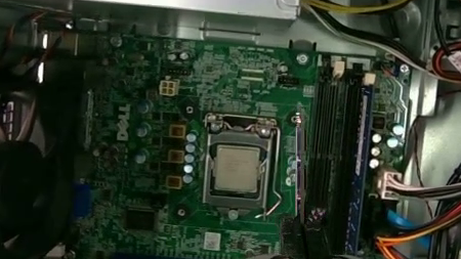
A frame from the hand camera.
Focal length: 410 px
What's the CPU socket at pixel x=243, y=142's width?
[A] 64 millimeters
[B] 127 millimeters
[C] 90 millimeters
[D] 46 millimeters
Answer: D
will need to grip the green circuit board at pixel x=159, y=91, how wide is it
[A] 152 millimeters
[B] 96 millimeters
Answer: A
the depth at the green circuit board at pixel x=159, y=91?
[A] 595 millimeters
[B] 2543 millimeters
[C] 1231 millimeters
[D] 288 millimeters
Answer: D
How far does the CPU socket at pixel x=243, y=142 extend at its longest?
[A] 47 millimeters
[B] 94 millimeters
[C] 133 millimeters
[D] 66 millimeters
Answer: D
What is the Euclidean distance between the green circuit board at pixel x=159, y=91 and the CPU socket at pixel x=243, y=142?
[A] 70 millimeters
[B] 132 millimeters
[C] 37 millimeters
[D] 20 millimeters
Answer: A
